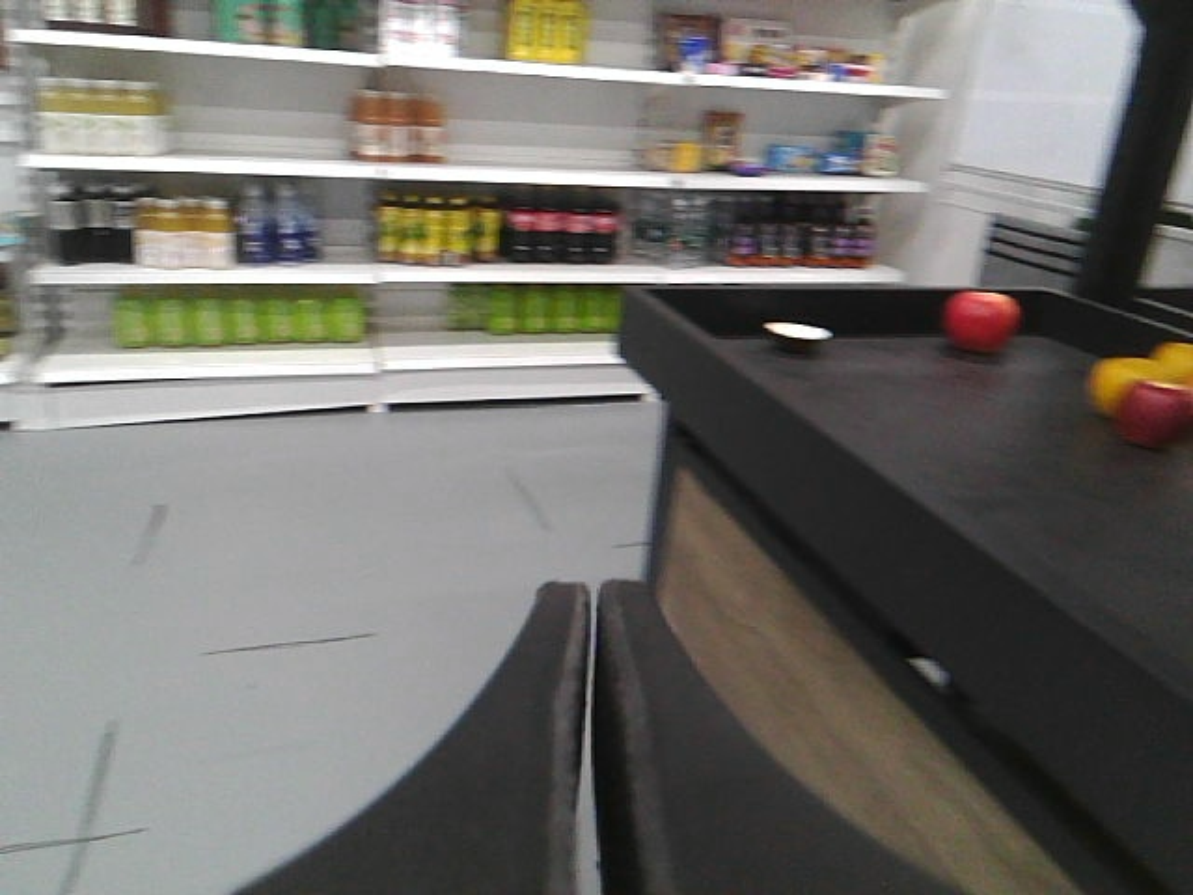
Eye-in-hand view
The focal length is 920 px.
Width-wise, the red apple at pixel column 979, row 321 comes in at 0.3 feet.
